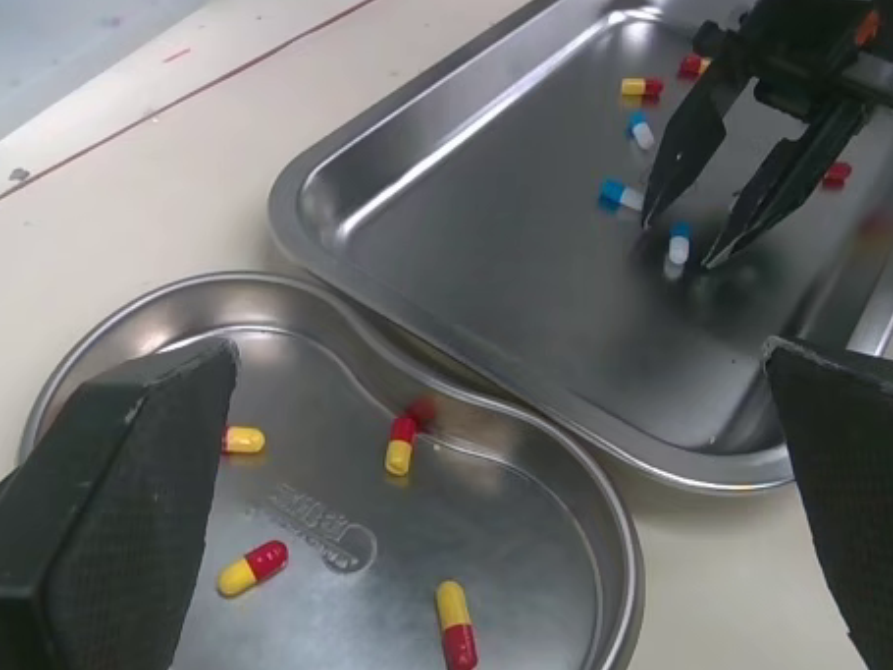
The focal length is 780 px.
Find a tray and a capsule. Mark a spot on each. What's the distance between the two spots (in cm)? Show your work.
Tray: at (444, 209), depth ≈ 31.3 cm
Capsule: at (258, 566), depth ≈ 20.4 cm
Difference in the image plane ≈ 11.8 cm
Depth difference = 31.3 - 20.4 = 10.9 cm
Total distance = √(difference in the image plane² + depth difference²) = √(11.8² + 10.9²) = 16.1 cm
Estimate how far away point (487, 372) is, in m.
0.230
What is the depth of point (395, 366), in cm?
23.8
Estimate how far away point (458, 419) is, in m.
0.232
